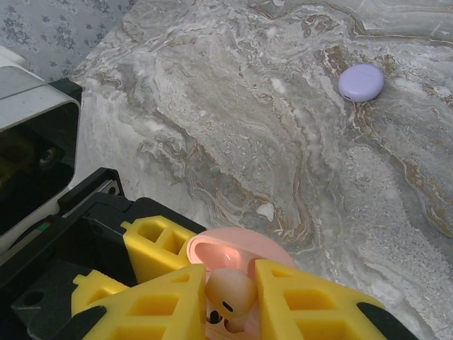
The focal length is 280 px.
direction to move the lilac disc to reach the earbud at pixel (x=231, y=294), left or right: left
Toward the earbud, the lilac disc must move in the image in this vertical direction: down.
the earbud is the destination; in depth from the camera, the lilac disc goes closer
